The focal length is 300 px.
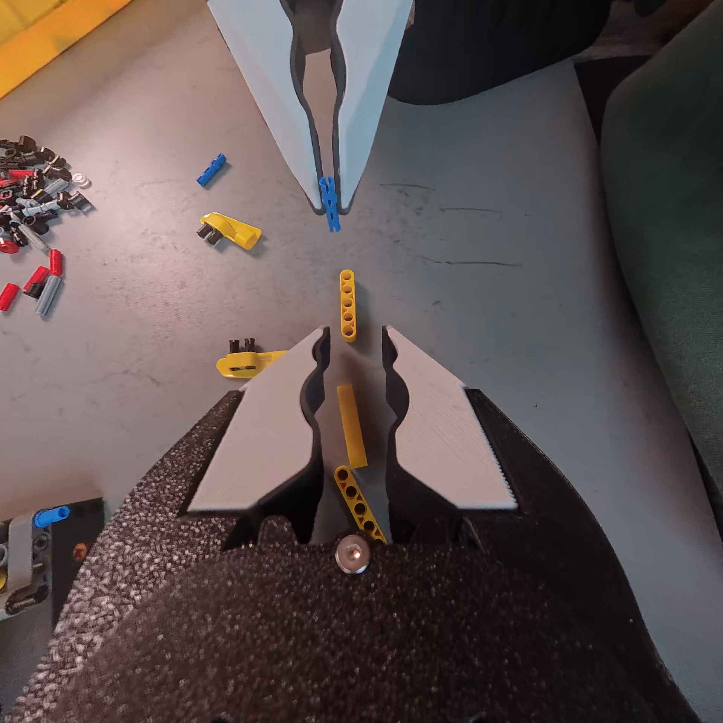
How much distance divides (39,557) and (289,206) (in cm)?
19.8

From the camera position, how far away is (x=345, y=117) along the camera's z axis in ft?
0.34

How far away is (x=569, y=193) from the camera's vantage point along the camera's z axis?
0.19 metres

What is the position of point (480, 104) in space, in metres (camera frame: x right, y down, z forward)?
(0.081, -0.175, 0.207)

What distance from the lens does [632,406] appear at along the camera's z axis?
151 mm

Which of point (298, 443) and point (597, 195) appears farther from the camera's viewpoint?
point (597, 195)

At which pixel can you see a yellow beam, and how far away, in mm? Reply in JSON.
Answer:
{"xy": [347, 305], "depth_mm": 164}

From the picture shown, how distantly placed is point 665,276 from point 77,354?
29.8 centimetres

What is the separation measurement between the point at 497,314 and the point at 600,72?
205mm

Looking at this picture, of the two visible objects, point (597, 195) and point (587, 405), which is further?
point (597, 195)

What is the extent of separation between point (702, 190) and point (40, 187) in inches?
14.11

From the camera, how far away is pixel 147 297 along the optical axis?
0.563ft

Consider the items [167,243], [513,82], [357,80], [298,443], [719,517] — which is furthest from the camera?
[513,82]

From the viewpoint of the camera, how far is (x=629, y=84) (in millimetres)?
176

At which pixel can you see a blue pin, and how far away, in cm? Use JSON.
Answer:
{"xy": [330, 203], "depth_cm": 11.7}

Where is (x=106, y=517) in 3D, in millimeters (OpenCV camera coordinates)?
(-118, 72, 140)

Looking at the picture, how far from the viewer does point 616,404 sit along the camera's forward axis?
151mm

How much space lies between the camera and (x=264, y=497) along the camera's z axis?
0.07 m

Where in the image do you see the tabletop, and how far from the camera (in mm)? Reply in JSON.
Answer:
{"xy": [489, 313], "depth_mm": 166}

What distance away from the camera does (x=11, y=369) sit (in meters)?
0.16
